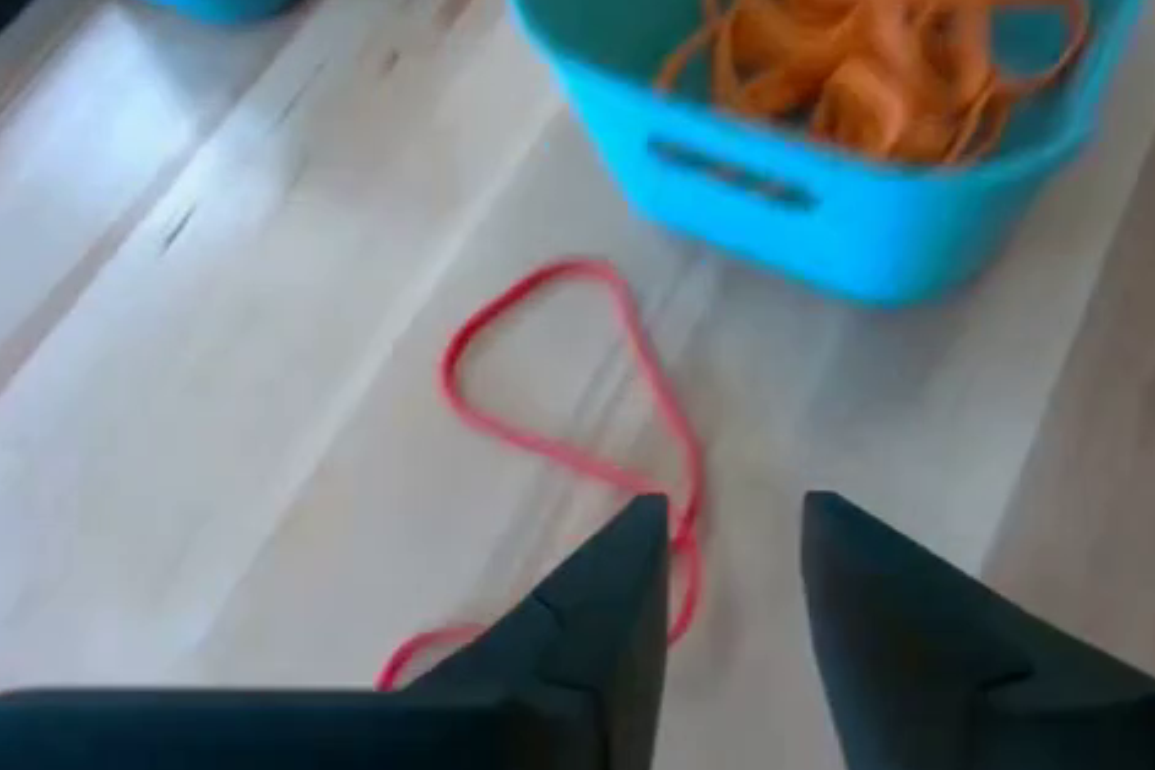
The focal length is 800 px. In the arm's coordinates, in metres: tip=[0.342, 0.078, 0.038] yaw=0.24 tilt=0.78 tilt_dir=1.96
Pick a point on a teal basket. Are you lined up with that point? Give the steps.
Teal basket: pixel (876, 229)
Where the gripper would land, going straight down: (761, 594)
Error right in the picture ~ 0.023 m
Error up in the picture ~ 0.052 m
Picture right, in the arm's axes = (cos(yaw), sin(yaw)) = (cos(0.24), sin(0.24)) = (0.971, 0.238)
Picture up, in the arm's axes = (-sin(yaw), cos(yaw)) = (-0.238, 0.971)
Move = error right * picture right + error up * picture up = 0.023 * (0.971, 0.238) + 0.052 * (-0.238, 0.971) = (0.010, 0.056) m
Goal = tip + move = (0.342, 0.078) + (0.010, 0.056) = (0.352, 0.134) m
Distance to move = sqrt(0.010**2 + 0.056**2) = 0.057 m
Lined up (within 0.02 m)? 0.057 >= 0.02, so no
